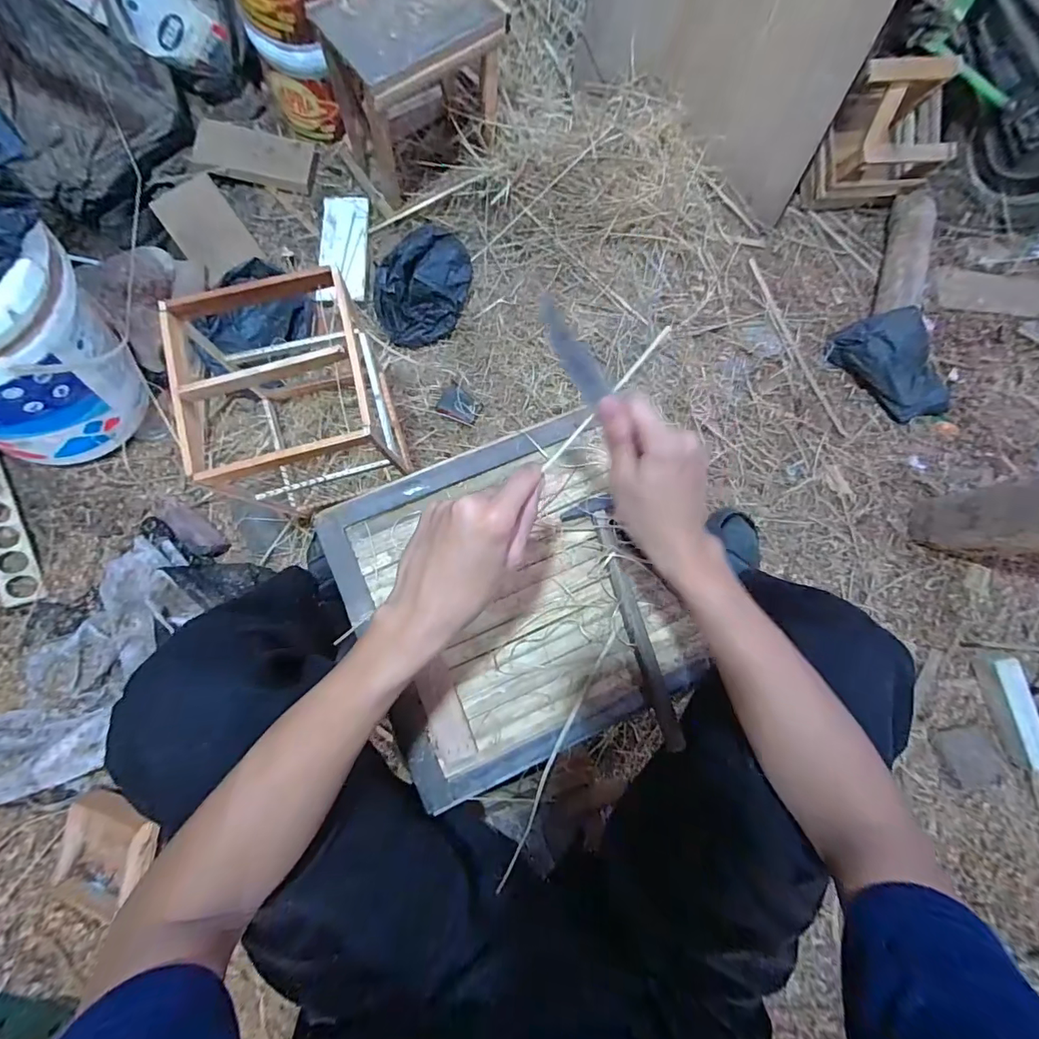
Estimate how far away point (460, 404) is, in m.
0.949
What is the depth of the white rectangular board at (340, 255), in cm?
96.3
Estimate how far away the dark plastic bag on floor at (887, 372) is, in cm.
93.4
